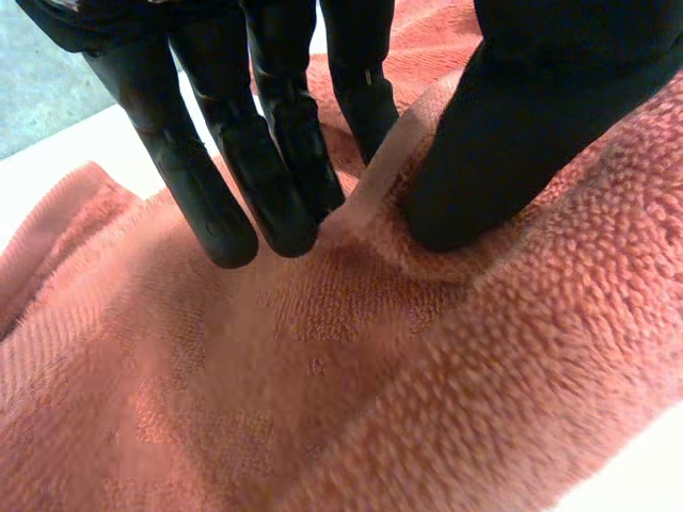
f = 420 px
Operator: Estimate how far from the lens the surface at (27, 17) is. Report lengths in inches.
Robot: About 19.7 in.
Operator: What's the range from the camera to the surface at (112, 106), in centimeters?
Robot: About 58.4 cm.
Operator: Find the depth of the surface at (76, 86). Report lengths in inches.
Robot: About 21.7 in.
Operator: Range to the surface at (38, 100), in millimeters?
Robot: About 531 mm.
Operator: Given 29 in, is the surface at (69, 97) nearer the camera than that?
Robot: Yes.
